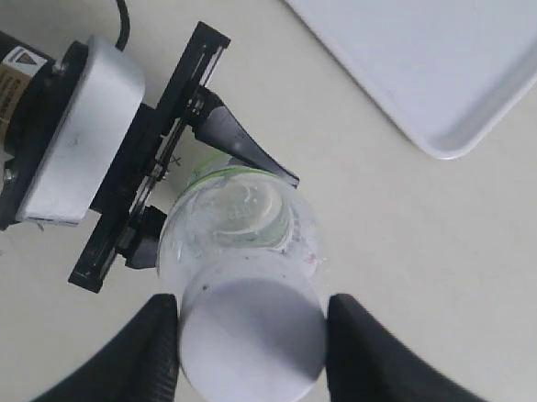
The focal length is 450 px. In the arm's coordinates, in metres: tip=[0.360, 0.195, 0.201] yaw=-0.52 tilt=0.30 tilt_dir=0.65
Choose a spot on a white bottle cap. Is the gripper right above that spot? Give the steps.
White bottle cap: pixel (252, 318)
Spot straight below the gripper: (210, 221)
Gap right in the image ~ -0.003 m
Gap up in the image ~ 0.007 m (measured parallel to the ground, though from here the point appears below the landing spot)
Image right, in the arm's axes = (cos(yaw), sin(yaw)) = (cos(-0.52), sin(-0.52)) = (0.868, -0.497)
Image up, in the arm's axes = (-sin(yaw), cos(yaw)) = (0.497, 0.868)
Move = gap right * image right + gap up * image up = -0.003 * (0.868, -0.497) + 0.007 * (0.497, 0.868) = (0.001, 0.008) m
Goal = tip + move = (0.360, 0.195) + (0.001, 0.008) = (0.361, 0.203) m
Length of the move = sqrt(0.001**2 + 0.008**2) = 0.008 m
Lined up (within 0.02 m)? 0.008 < 0.02, so yes
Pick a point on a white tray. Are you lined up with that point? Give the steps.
White tray: pixel (446, 66)
Spot straight below the gripper: (210, 221)
Gap right in the image ~ 0.186 m
Gap up in the image ~ 0.124 m
Image right, in the arm's axes = (cos(yaw), sin(yaw)) = (cos(-0.52), sin(-0.52)) = (0.868, -0.497)
Image up, in the arm's axes = (-sin(yaw), cos(yaw)) = (0.497, 0.868)
Move = gap right * image right + gap up * image up = 0.186 * (0.868, -0.497) + 0.124 * (0.497, 0.868) = (0.223, 0.015) m
Goal = tip + move = (0.360, 0.195) + (0.223, 0.015) = (0.583, 0.210) m
Length of the move = sqrt(0.223**2 + 0.015**2) = 0.224 m
Lined up (within 0.02 m)? 0.224 >= 0.02, so no
